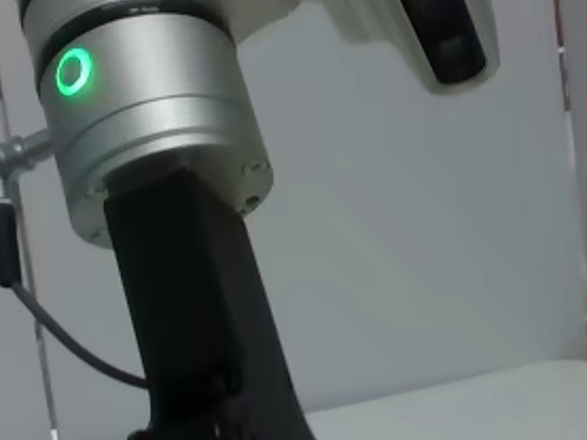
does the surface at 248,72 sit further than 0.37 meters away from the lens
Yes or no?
Yes.
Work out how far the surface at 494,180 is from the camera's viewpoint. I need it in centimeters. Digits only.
93.8
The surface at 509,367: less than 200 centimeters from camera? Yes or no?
Yes.
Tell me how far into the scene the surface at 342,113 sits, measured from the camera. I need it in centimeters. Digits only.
90.0
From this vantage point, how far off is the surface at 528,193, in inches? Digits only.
37.3
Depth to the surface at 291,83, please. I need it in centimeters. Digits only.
88.8
